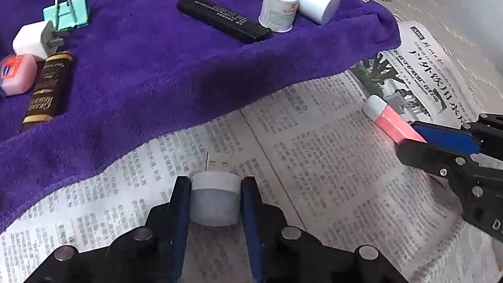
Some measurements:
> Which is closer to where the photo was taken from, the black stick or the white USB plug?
white USB plug
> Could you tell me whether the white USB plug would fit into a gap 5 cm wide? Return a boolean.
True
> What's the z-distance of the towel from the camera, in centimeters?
17.0
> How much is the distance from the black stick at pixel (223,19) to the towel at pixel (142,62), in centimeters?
6.9
